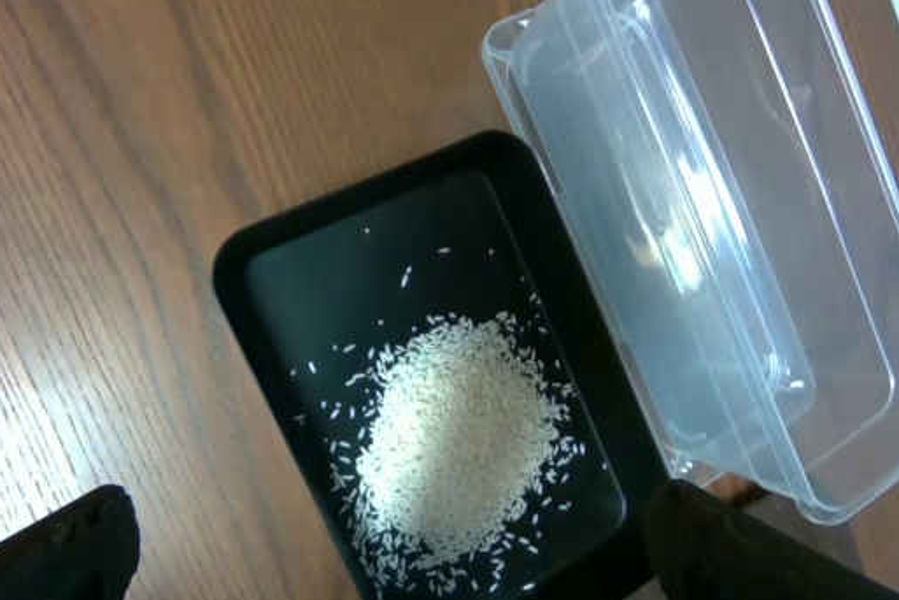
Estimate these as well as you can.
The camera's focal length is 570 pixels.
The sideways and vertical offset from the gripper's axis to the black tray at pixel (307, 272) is 4.4 centimetres left and 4.6 centimetres down.
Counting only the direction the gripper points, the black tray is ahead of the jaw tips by 21.8 centimetres.
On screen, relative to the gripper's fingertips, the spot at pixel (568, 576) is lower.
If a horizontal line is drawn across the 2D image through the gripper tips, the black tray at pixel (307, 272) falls above it.
